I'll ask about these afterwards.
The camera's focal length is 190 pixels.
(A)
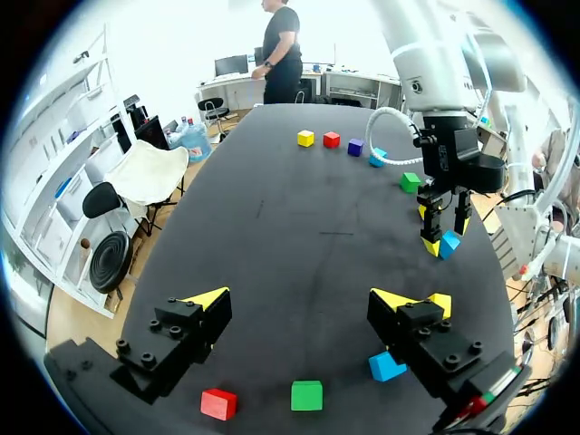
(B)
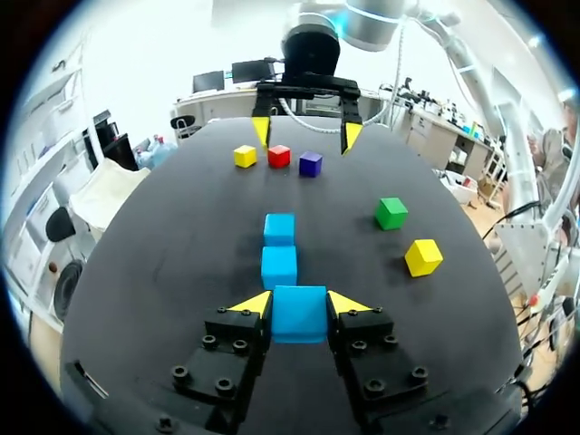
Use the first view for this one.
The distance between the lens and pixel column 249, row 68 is 2238 mm.
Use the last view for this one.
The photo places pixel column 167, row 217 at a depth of 238 mm.
